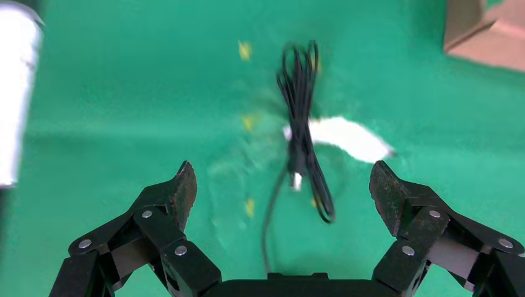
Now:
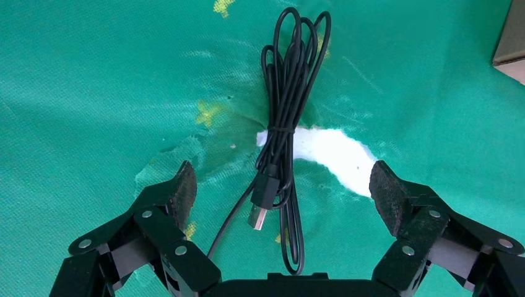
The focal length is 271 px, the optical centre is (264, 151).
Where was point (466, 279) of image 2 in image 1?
on the gripper
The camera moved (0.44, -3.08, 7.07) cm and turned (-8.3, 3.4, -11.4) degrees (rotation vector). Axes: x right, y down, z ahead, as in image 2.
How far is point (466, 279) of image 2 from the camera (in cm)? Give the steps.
In image 1: it moves with the camera, so can't triangulate
Estimated depth ~ 9.4 cm
